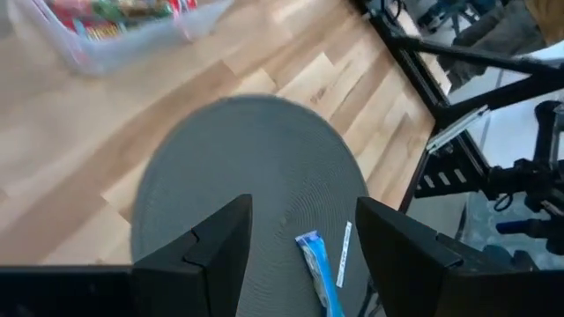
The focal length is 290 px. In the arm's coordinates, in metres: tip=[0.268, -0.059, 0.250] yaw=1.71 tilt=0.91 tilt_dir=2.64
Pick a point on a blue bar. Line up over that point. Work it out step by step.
Blue bar: pixel (318, 263)
Spot straight below the gripper: (152, 242)
Error right in the picture ≈ 0.209 m
Error up in the picture ≈ -0.023 m
Picture right, in the arm's axes = (cos(yaw), sin(yaw)) = (cos(1.71), sin(1.71)) = (-0.139, 0.990)
Picture up, in the arm's axes = (-sin(yaw), cos(yaw)) = (-0.990, -0.139)
Move = error right * picture right + error up * picture up = 0.209 * (-0.139, 0.990) + (-0.023) * (-0.990, -0.139) = (-0.006, 0.210) m
Goal = tip + move = (0.268, -0.059) + (-0.006, 0.210) = (0.262, 0.151) m
Distance to move = sqrt((-0.006)^2 + 0.210^2) = 0.210 m
Lined up already (within 0.02 m)? 0.210 >= 0.02, so no
